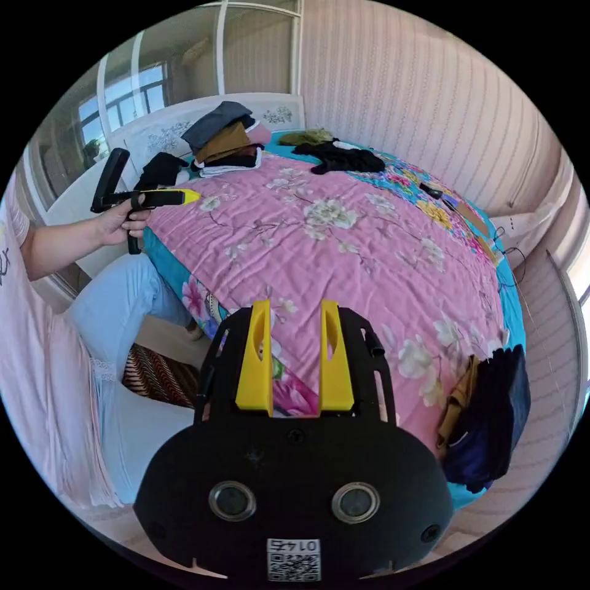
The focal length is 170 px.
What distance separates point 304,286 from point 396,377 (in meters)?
0.279

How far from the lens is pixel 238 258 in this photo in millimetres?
427

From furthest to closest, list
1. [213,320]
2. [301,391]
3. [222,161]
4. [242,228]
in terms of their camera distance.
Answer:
[222,161] > [242,228] > [213,320] > [301,391]

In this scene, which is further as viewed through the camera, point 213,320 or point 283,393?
point 213,320

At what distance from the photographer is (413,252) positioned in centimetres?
47.3

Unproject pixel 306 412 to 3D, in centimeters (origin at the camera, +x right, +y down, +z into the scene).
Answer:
(2.3, 22.0, 29.9)

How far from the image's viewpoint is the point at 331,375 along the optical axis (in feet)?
0.225

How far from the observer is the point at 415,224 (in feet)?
1.828

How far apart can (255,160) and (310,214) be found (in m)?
0.553

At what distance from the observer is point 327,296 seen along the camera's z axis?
1.233 feet

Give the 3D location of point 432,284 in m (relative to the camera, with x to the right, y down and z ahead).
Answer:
(0.403, -0.046, 0.412)

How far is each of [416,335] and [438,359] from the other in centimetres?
8.2

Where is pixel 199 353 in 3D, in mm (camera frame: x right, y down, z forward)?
(-536, 293, 851)

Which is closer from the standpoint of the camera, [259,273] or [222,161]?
[259,273]

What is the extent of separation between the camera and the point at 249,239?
0.464 metres

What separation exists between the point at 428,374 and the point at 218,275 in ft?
1.794

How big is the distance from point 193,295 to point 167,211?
1.563 feet

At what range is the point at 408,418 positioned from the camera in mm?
251

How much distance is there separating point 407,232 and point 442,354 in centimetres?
43.9

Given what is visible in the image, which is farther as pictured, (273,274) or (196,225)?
(196,225)

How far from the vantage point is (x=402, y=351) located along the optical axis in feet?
1.047

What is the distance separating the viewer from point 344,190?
0.644 m

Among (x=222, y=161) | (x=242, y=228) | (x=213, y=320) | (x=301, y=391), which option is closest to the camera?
(x=301, y=391)
